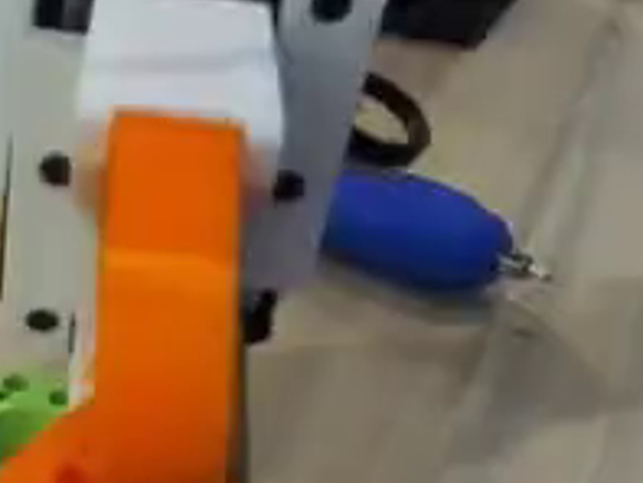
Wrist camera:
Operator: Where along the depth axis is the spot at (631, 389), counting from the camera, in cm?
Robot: 49.9 cm
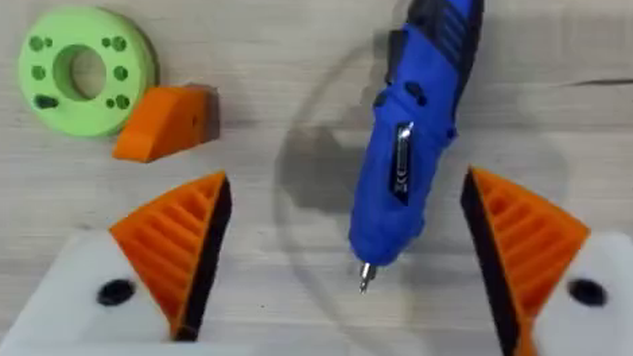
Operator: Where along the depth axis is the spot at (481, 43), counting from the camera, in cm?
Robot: 32.3 cm
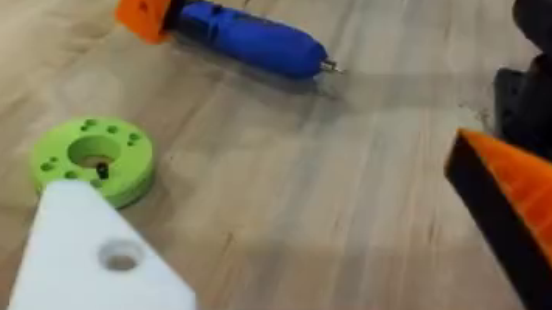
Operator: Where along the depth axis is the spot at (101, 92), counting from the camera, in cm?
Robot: 48.6 cm
